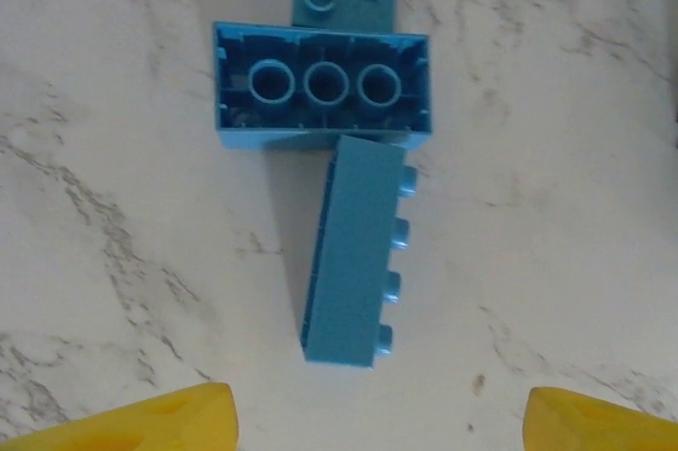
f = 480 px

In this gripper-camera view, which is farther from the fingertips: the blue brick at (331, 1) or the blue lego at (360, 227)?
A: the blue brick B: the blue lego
A
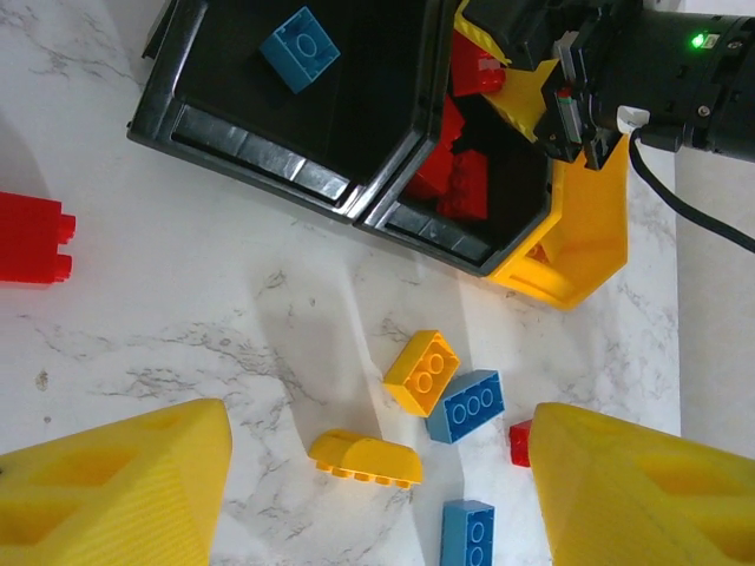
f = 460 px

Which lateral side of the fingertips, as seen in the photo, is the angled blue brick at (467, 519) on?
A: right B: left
A
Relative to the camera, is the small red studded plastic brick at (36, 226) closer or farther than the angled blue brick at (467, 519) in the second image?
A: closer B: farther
A
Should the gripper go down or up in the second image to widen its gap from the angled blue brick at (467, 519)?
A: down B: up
B
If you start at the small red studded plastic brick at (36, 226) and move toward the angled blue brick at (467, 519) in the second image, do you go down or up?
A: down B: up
A
